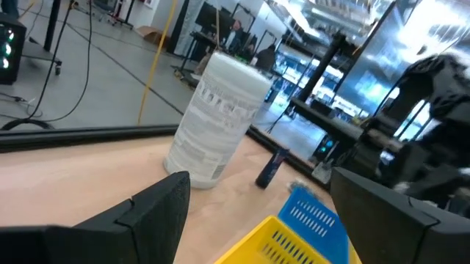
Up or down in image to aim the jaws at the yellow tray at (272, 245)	down
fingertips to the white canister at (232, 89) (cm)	24.6
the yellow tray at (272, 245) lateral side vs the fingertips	right
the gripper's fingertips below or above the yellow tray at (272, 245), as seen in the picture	above
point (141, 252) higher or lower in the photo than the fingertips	lower
